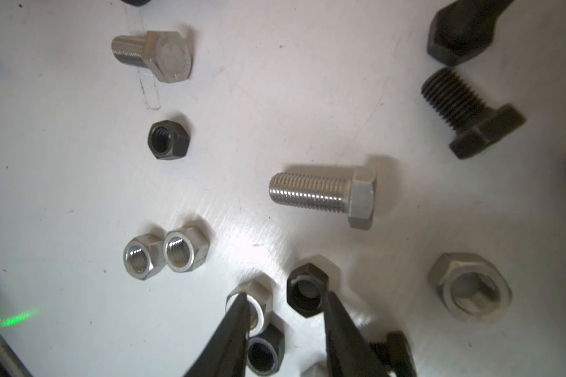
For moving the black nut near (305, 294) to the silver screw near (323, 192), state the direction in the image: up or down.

Up.

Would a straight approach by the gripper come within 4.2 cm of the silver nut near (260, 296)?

Yes.

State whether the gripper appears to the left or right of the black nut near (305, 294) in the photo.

Left.

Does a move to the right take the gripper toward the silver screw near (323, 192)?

Yes.

